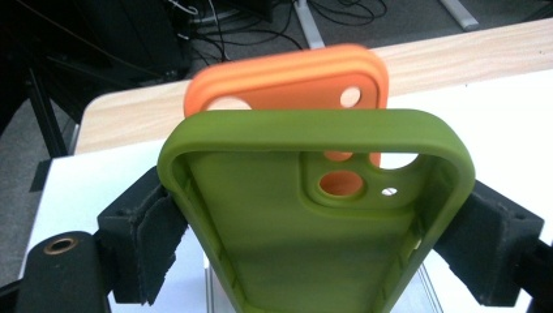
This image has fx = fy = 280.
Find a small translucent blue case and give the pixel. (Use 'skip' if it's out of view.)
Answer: skip
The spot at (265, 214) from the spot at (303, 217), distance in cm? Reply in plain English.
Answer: It comes to 1.2 cm.
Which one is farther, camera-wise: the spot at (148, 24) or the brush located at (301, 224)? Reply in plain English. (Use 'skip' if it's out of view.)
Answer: skip
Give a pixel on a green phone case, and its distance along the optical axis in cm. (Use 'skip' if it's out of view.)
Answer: (313, 221), 8.7 cm
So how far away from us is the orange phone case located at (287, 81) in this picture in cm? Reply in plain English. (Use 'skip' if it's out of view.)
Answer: It's 9.4 cm away.
